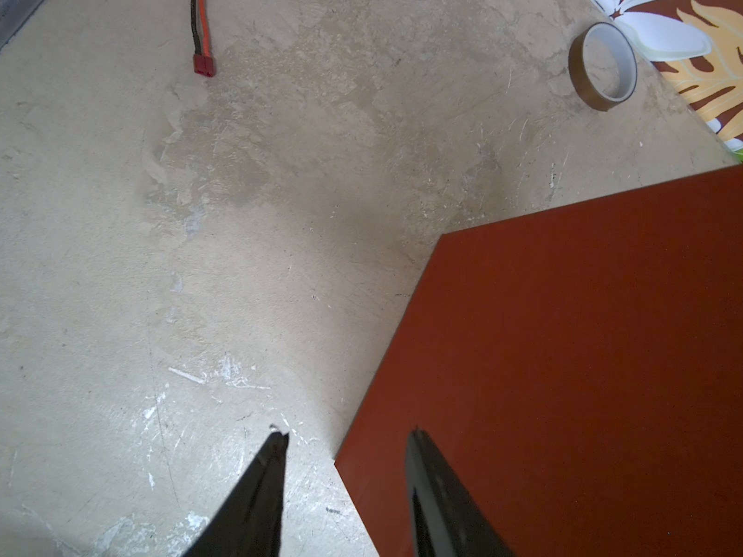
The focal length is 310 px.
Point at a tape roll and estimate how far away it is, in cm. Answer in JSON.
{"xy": [601, 31], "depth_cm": 35.7}
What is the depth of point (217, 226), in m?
0.24
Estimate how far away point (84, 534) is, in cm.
20.8
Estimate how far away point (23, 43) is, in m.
0.21
